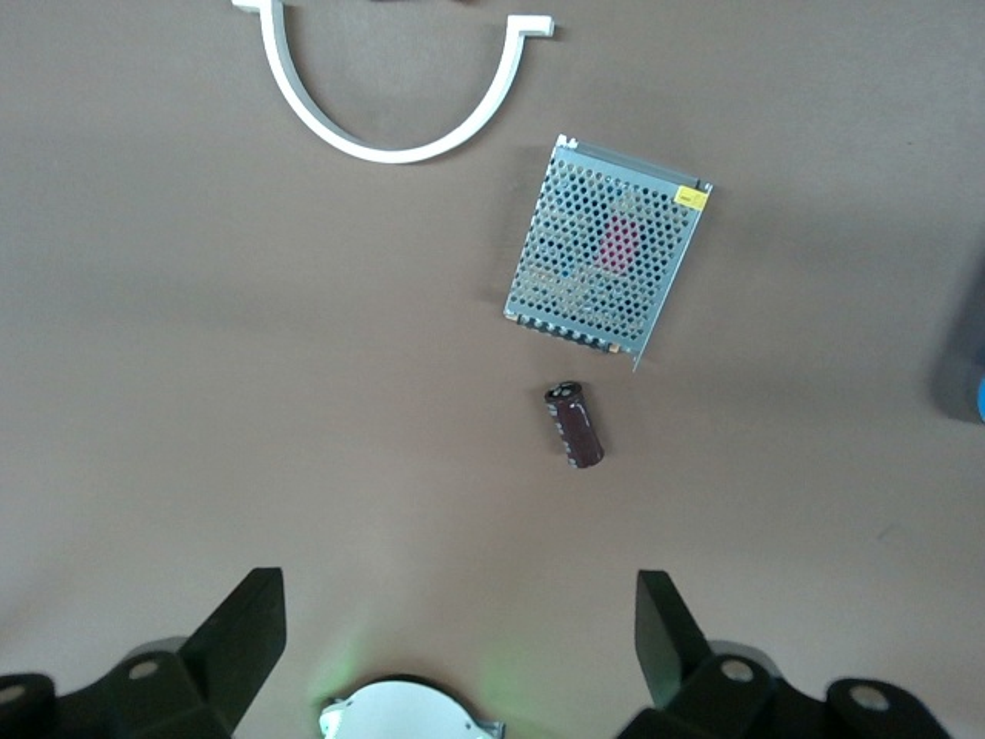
Would at least one of these be false in the camera view: 'the dark brown cylindrical electrolytic capacitor is right of the gripper', 'the gripper is left of the dark brown cylindrical electrolytic capacitor'?

No

If I draw an arrow from the gripper to the dark brown cylindrical electrolytic capacitor, does it point left or right?

Right

